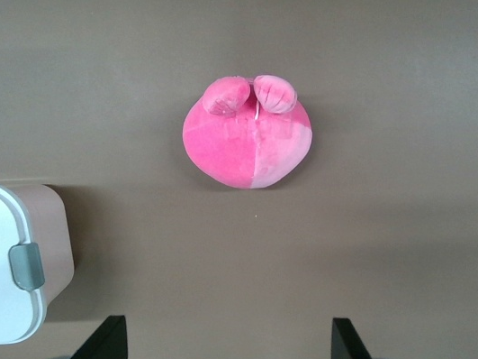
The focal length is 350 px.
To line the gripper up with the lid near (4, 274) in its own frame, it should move 32.2 centimetres to the left and 7.4 centimetres down.
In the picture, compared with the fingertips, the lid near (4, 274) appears higher.
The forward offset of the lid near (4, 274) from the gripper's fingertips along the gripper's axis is 29.4 centimetres.
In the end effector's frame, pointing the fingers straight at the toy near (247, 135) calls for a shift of 0.2 centimetres to the right and 10.8 centimetres up.
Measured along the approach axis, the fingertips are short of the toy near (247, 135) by 30.2 centimetres.
